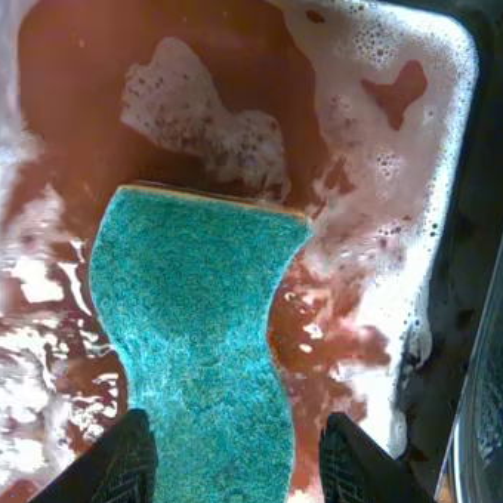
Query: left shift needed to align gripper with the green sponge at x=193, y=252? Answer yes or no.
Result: yes
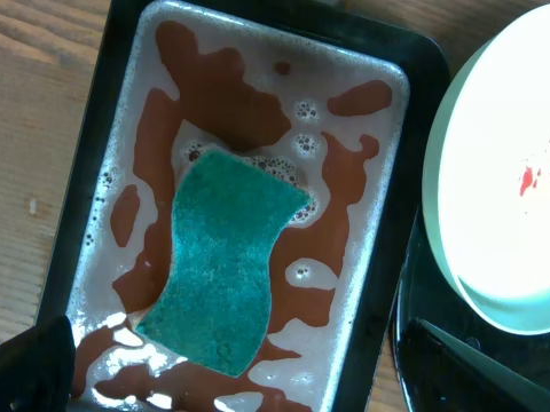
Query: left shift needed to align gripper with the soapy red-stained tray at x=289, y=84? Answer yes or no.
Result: no
